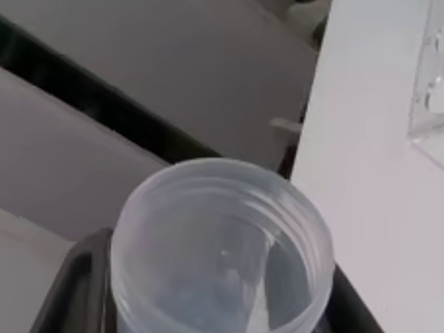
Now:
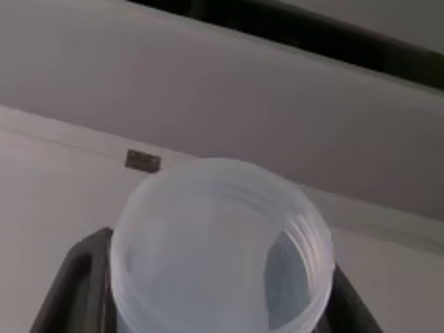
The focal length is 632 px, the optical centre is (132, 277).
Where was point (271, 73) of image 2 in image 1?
[76, 141]
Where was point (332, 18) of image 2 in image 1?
[129, 98]
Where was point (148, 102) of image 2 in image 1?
out of view
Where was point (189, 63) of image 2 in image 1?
[3, 115]
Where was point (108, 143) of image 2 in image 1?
out of view
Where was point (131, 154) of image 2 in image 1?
out of view
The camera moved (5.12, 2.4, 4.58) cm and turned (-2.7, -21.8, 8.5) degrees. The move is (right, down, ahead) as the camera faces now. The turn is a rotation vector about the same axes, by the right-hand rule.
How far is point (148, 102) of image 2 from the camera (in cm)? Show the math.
Match in image 1: out of view, so can't triangulate
Estimated depth ≈ 97.6 cm
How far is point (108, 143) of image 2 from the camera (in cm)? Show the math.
Match in image 1: out of view, so can't triangulate
Estimated depth ≈ 78.4 cm
